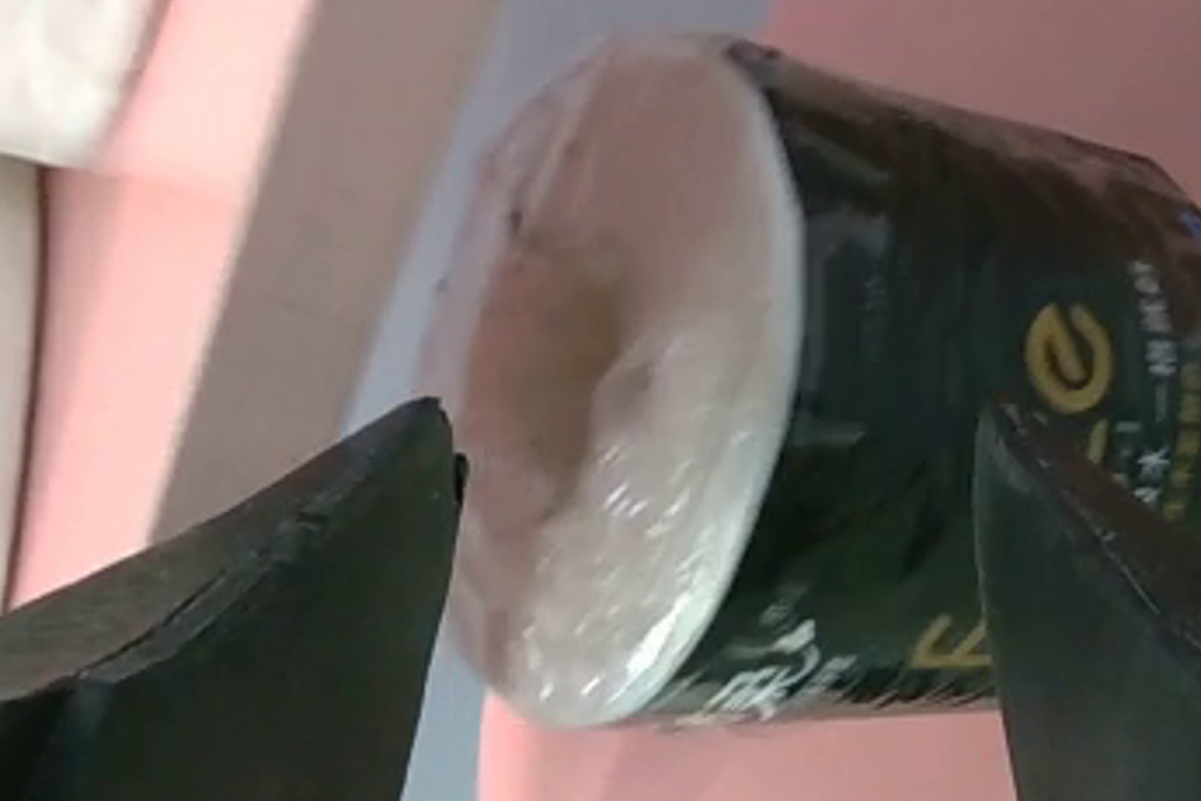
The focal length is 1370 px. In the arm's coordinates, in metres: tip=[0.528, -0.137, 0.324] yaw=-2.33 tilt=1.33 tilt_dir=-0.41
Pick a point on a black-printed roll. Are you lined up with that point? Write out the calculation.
Black-printed roll: at (750, 280)
Spot straight below the gripper: (708, 440)
Error right in the image ≈ -0.004 m
Error up in the image ≈ 0.019 m
Image right, in the arm's axes = (cos(yaw), sin(yaw)) = (cos(-2.33), sin(-2.33)) = (-0.688, -0.725)
Image up, in the arm's axes = (-sin(yaw), cos(yaw)) = (0.725, -0.688)
Move = error right · image right + error up · image up = -0.004 · (-0.688, -0.725) + 0.019 · (0.725, -0.688) = (0.017, -0.010) m
Target = tip + move = (0.528, -0.137) + (0.017, -0.010) = (0.545, -0.147) m
Distance to move = √(0.017² + (-0.010)²) = 0.01972 m
Lined up (within 0.02 m)? 0.01972 < 0.02, so yes
